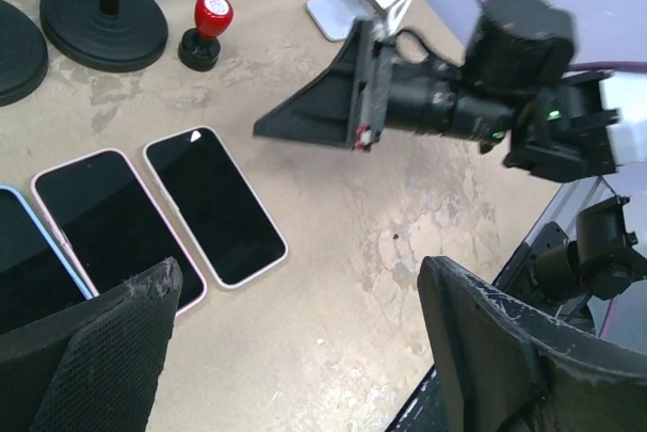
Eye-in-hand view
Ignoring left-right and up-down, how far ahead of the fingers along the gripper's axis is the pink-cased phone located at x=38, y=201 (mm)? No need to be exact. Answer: around 141 mm
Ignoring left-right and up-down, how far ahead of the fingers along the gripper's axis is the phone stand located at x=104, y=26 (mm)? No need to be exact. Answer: around 317 mm
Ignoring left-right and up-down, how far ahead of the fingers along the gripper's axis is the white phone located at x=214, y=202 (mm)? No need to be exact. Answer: around 187 mm
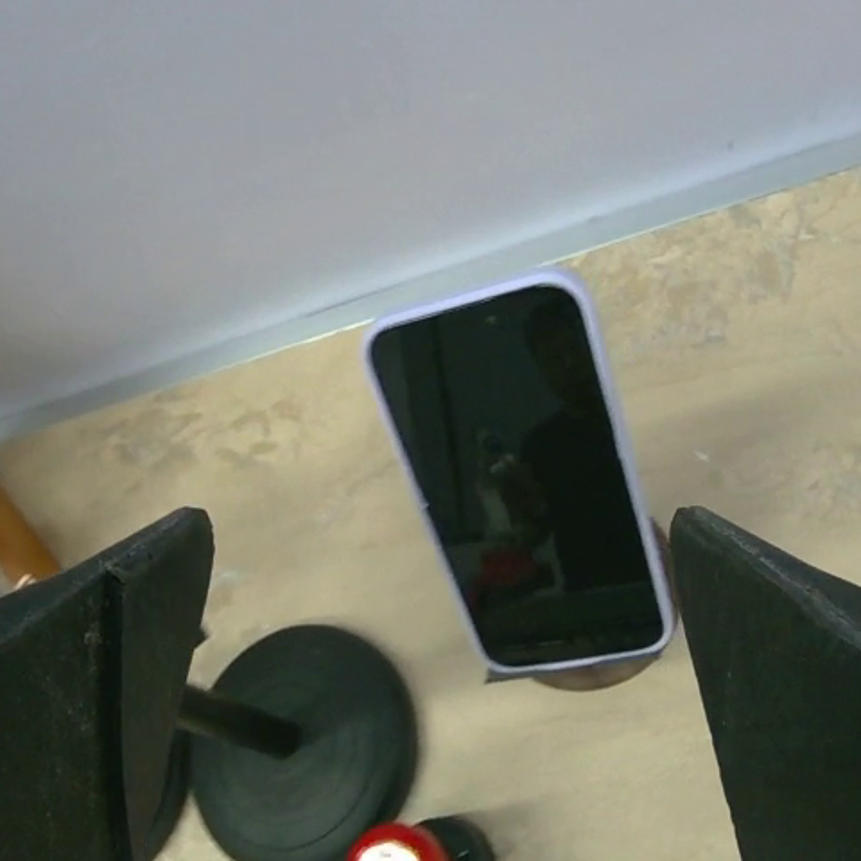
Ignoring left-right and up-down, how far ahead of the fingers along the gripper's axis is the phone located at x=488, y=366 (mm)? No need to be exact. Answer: around 89 mm
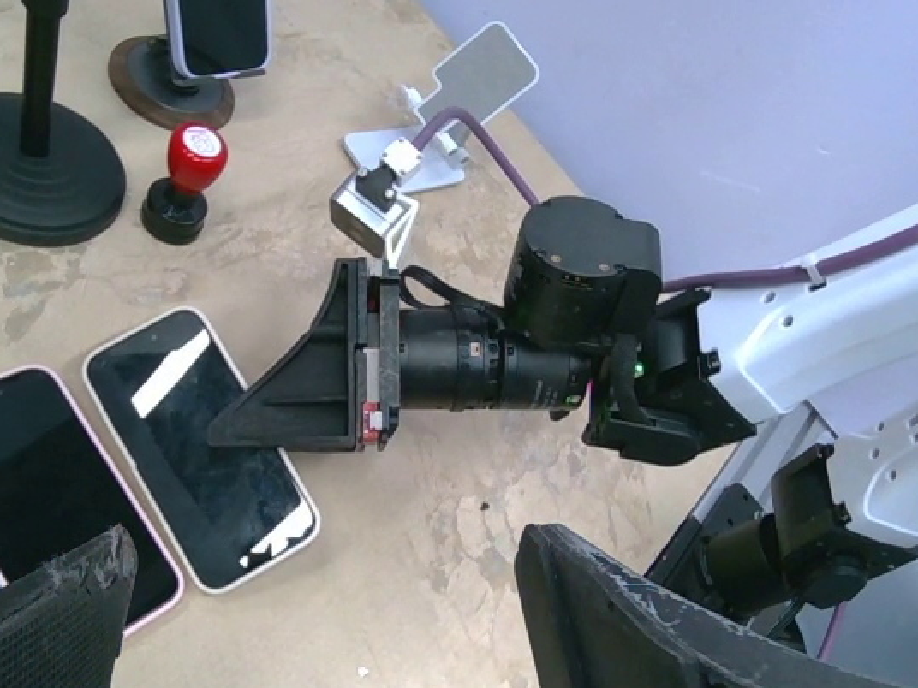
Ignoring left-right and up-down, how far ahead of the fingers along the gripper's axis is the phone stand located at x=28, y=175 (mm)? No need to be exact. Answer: around 319 mm
